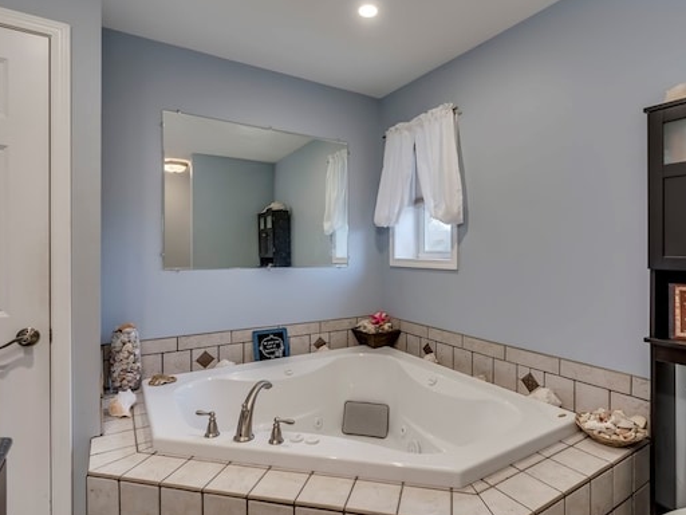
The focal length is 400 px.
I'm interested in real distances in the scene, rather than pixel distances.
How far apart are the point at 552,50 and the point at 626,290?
1.18 m

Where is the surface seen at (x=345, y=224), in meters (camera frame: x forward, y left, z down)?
(2.94, -0.02, -0.24)

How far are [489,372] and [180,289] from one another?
1.84 m

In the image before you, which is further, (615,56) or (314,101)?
(314,101)

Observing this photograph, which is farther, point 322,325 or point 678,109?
point 322,325

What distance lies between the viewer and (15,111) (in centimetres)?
160

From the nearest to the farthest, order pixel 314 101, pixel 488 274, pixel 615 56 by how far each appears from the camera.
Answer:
pixel 615 56 < pixel 488 274 < pixel 314 101

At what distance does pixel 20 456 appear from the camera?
1.61 m

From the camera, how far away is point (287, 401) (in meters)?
2.42

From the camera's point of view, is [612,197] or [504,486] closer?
[504,486]

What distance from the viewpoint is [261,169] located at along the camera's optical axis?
2.63m

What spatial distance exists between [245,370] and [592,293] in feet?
6.15

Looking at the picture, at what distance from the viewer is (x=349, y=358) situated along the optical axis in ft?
8.72

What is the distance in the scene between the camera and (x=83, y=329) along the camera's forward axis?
5.52ft

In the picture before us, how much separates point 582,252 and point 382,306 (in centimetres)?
159

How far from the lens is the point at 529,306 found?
1992 mm

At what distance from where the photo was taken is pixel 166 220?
236 centimetres

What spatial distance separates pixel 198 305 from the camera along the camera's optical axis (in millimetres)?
2450

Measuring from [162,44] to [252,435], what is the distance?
215 centimetres

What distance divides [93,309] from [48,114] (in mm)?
780

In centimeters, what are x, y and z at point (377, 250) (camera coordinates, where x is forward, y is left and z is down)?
(308, -27, -6)

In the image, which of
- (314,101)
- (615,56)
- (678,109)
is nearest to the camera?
(678,109)

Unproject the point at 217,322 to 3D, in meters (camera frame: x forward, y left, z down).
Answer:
(2.50, 0.76, 0.40)
